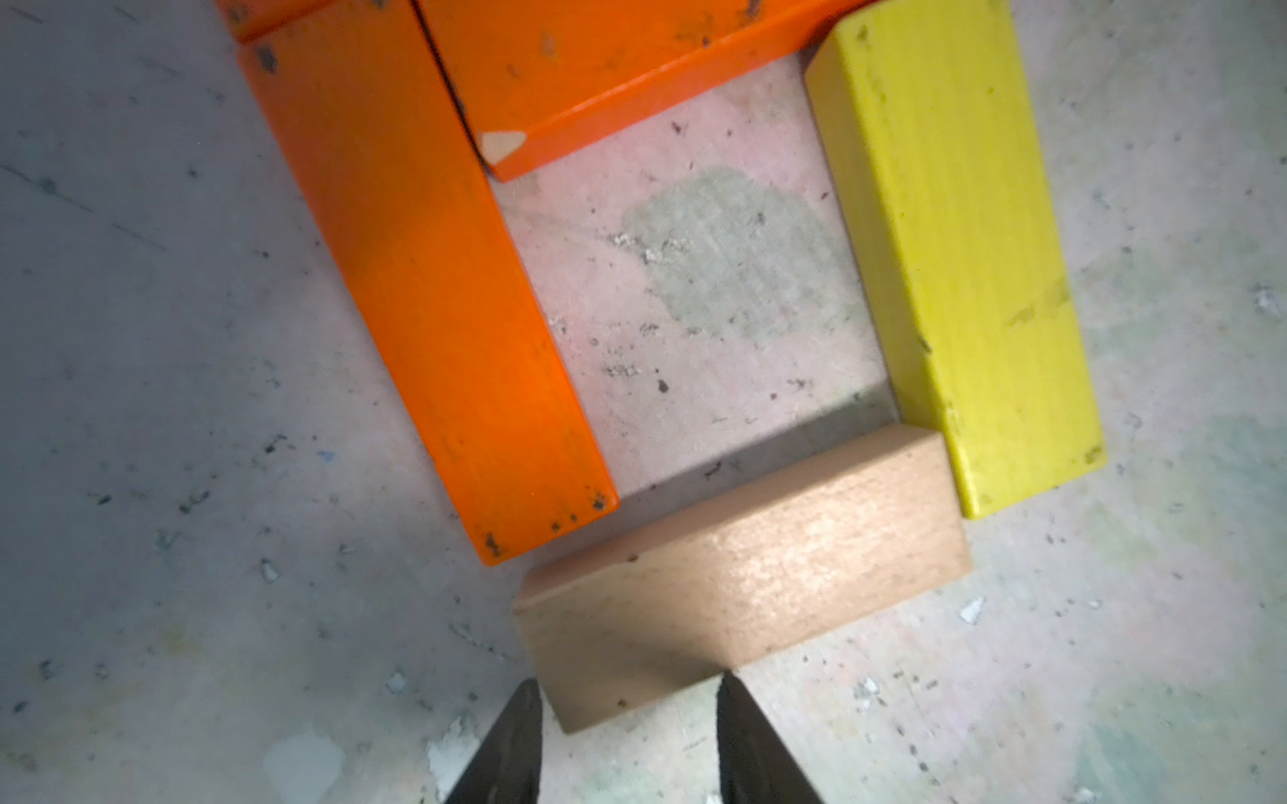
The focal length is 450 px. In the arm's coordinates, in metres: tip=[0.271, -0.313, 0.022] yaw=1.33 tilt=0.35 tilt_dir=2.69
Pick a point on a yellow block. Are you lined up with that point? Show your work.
Yellow block: pixel (918, 90)
Going straight down, the gripper lands at: (629, 686)
Error right in the picture ≈ 0.050 m
Error up in the picture ≈ 0.107 m
Picture right, in the arm's axes = (cos(yaw), sin(yaw)) = (cos(1.33), sin(1.33)) = (0.238, 0.971)
Picture up, in the arm's axes = (-sin(yaw), cos(yaw)) = (-0.971, 0.238)
Move = error right × picture right + error up × picture up = 0.050 × (0.238, 0.971) + 0.107 × (-0.971, 0.238) = (-0.092, 0.074) m
Goal = tip + move = (0.271, -0.313) + (-0.092, 0.074) = (0.179, -0.239) m
Length of the move = √((-0.092)² + 0.074²) = 0.118 m
Lined up (within 0.02 m)? 0.118 ≥ 0.02, so no
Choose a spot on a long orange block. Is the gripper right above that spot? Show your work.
Long orange block: pixel (342, 74)
Going straight down, the gripper lands at: (629, 686)
Error right in the picture ≈ -0.046 m
Error up in the picture ≈ 0.106 m
Picture right, in the arm's axes = (cos(yaw), sin(yaw)) = (cos(1.33), sin(1.33)) = (0.238, 0.971)
Picture up, in the arm's axes = (-sin(yaw), cos(yaw)) = (-0.971, 0.238)
Move = error right × picture right + error up × picture up = -0.046 × (0.238, 0.971) + 0.106 × (-0.971, 0.238) = (-0.114, -0.019) m
Goal = tip + move = (0.271, -0.313) + (-0.114, -0.019) = (0.157, -0.332) m
Length of the move = √((-0.114)² + (-0.019)²) = 0.116 m
Lined up (within 0.02 m)? 0.116 ≥ 0.02, so no
